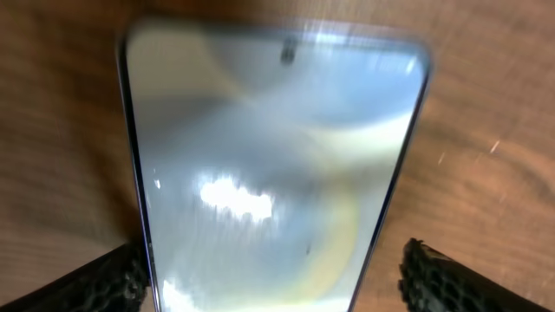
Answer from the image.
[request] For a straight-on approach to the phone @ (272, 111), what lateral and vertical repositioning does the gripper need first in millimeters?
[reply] left: 0 millimetres / up: 50 millimetres
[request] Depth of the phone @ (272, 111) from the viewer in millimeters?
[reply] 75 millimetres
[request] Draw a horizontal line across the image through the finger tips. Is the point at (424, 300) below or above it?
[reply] below
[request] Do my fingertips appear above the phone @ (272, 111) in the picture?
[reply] no
